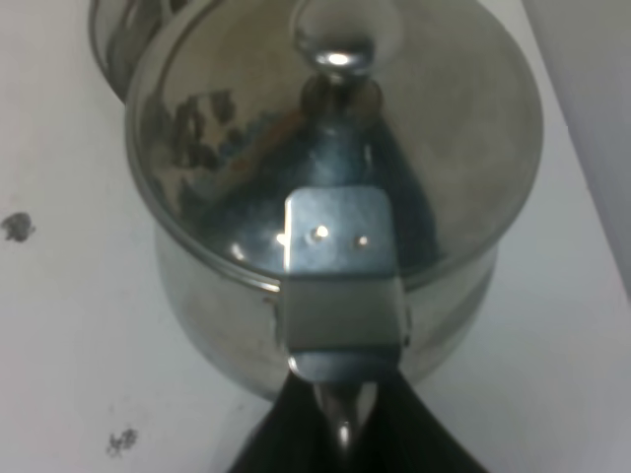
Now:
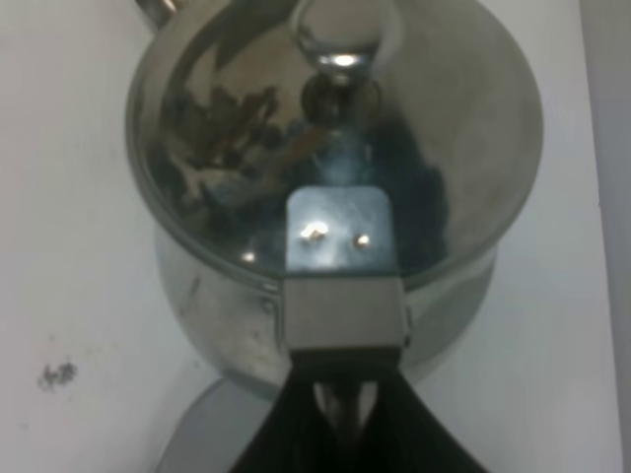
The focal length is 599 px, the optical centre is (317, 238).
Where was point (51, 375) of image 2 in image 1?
[117, 442]
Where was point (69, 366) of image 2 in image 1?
[130, 431]
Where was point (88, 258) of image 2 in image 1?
[128, 335]
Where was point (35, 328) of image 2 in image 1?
[95, 404]
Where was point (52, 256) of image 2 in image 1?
[98, 340]
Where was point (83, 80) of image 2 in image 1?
[96, 187]
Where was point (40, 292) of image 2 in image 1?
[94, 372]
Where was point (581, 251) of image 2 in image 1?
[581, 235]
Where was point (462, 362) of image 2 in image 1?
[489, 360]
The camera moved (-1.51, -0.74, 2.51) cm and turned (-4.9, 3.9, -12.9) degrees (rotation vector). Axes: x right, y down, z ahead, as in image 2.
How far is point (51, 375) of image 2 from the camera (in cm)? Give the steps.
In image 1: (117, 442)
Lens distortion: small
Without the rotation = (117, 442) rotated by (4.9, -3.9, 12.9) degrees = (40, 337)
Parallax in y = 337 - 375 = -38 px
Pixels from centre = 337 - 238 = 99 px
Depth = (focal length * move down - pixels from centre * move ahead) / parallax = (599 * (-0.74) - 99 * 2.51) / (-38) = (-443.26 - 248.49) / (-38) = -691.75 / (-38) = 18.2 cm
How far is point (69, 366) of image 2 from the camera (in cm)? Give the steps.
In image 1: (130, 431)
Lens distortion: small
Without the rotation = (130, 431) rotated by (4.9, -3.9, 12.9) degrees = (56, 330)
Parallax in y = 330 - 366 = -36 px
Pixels from centre = 330 - 238 = 92 px
Depth = (focal length * move down - pixels from centre * move ahead) / parallax = (599 * (-0.74) - 92 * 2.51) / (-36) = (-443.26 - 230.92) / (-36) = -674.18 / (-36) = 18.7 cm
